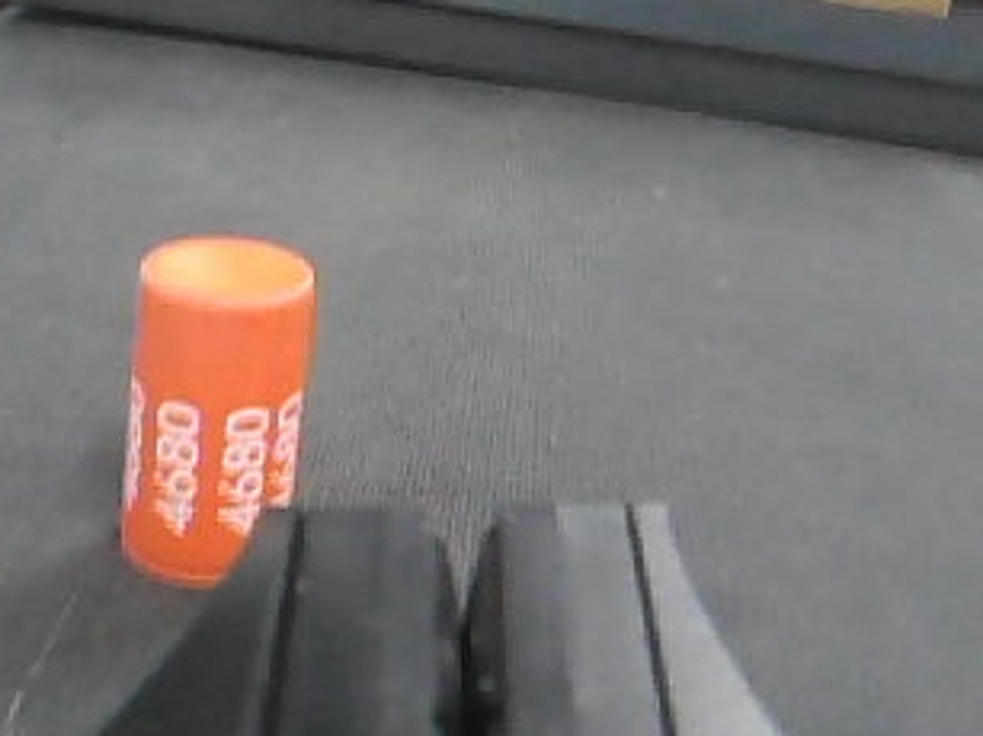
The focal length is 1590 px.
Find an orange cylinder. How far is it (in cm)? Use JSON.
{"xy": [225, 302], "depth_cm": 38.3}
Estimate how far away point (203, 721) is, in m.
0.086
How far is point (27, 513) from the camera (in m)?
0.427
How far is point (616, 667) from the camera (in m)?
0.091
